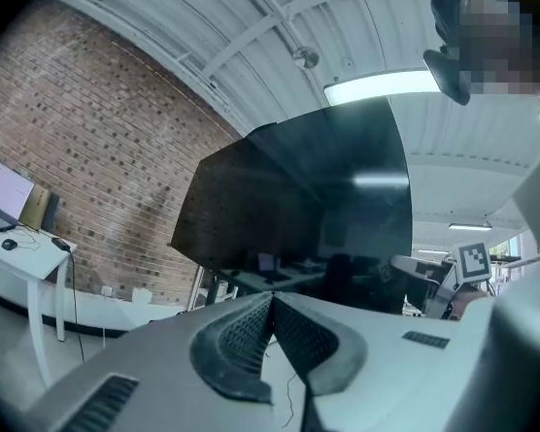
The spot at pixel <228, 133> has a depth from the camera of 5.4 feet.
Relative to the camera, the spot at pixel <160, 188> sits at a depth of 3.7 feet.
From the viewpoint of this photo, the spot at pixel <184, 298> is 4.1 feet away.
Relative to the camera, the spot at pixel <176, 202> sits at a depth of 4.1 feet.
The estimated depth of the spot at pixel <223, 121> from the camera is 5.2 feet.
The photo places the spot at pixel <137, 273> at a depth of 3.1 feet.
